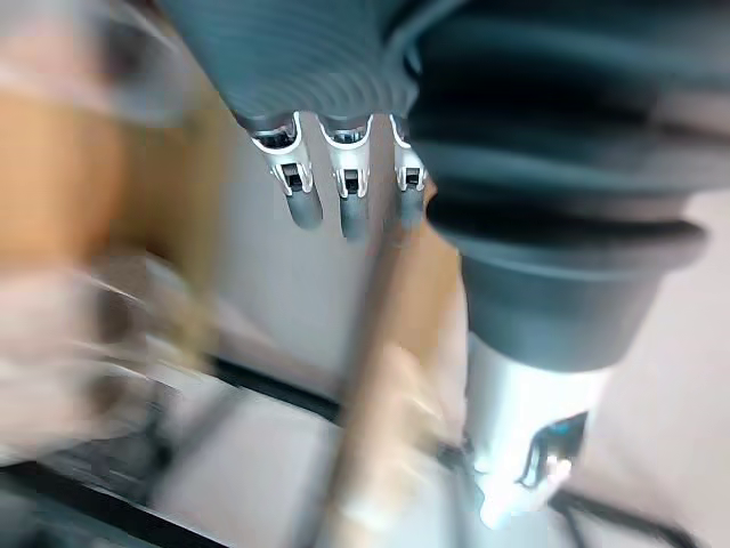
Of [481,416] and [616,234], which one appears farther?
[481,416]

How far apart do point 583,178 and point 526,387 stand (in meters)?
0.04

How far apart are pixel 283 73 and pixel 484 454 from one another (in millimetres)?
88

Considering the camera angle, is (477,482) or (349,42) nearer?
(349,42)

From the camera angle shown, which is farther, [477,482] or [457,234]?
[477,482]

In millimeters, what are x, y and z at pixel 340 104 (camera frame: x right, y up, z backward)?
(-7, 37, -70)

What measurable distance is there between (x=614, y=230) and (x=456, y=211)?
23 mm

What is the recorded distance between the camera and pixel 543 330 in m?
0.06

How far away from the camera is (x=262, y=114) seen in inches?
3.12

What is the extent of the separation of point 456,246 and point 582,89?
0.03 metres

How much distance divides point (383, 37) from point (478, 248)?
3.5 centimetres

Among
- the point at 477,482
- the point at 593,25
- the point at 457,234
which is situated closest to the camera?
the point at 593,25

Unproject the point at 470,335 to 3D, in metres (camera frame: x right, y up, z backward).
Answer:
(0.020, -0.011, -0.072)

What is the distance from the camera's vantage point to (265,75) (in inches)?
2.50

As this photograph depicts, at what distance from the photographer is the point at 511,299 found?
0.201 feet

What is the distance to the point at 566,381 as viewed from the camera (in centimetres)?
6.2

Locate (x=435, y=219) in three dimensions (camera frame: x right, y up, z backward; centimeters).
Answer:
(1.1, 1.2, -6.4)

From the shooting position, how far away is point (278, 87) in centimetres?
6.7

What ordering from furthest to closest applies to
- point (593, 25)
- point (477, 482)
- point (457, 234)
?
point (477, 482), point (457, 234), point (593, 25)

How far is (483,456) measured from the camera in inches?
3.03

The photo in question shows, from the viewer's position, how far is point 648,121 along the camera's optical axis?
4.5 cm

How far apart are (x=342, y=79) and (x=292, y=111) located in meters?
0.02

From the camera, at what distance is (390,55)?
0.174ft
